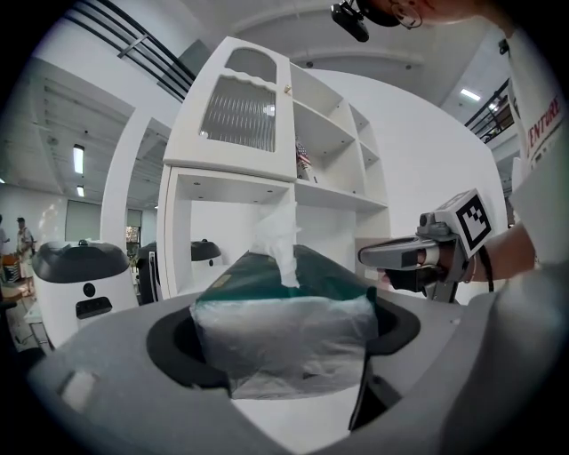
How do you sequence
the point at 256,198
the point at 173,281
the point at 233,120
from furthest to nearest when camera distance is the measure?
the point at 256,198 > the point at 233,120 > the point at 173,281

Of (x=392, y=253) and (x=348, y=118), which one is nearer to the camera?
(x=392, y=253)

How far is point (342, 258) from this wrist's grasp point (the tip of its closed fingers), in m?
0.951

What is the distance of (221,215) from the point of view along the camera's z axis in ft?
4.133

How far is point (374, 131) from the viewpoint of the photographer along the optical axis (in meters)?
0.712

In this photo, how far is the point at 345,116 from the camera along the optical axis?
58.2 centimetres

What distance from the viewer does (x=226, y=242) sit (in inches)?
48.94

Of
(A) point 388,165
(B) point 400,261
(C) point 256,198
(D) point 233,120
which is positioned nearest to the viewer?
(B) point 400,261

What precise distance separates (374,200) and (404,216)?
0.863 feet

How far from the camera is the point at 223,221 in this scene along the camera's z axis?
49.38 inches

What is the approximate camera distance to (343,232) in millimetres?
949

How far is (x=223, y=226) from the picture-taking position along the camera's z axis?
1.254 m

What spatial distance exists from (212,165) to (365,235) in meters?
0.917

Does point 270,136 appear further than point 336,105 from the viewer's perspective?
No

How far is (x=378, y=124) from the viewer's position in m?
0.687

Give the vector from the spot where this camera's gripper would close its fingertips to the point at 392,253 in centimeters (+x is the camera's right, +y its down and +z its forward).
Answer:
(12.8, -1.8, 3.3)

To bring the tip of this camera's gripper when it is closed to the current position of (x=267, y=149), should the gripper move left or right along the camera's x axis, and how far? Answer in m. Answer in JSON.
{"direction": "left", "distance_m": 0.053}

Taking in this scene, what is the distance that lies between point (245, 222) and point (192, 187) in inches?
36.15

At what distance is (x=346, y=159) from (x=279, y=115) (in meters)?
0.444

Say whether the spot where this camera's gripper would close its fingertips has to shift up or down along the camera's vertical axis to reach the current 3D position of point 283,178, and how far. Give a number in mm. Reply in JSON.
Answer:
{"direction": "up", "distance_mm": 171}

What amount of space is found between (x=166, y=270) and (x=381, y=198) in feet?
3.269

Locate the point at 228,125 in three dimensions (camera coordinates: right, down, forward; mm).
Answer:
(-130, -231, 253)

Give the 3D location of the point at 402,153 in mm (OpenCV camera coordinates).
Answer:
(715, -447, 609)

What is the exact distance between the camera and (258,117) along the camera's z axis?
289 millimetres

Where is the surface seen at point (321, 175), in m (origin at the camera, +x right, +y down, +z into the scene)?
(0.206, -0.292, 0.736)

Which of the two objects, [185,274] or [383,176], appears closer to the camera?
[185,274]

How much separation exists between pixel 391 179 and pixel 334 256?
655 millimetres
